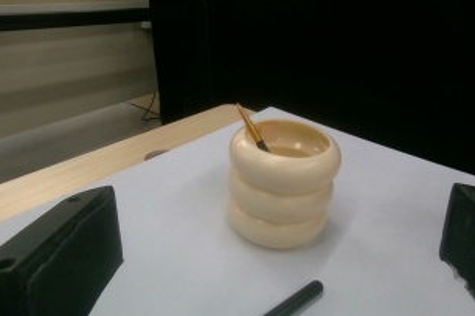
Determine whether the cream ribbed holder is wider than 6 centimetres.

yes

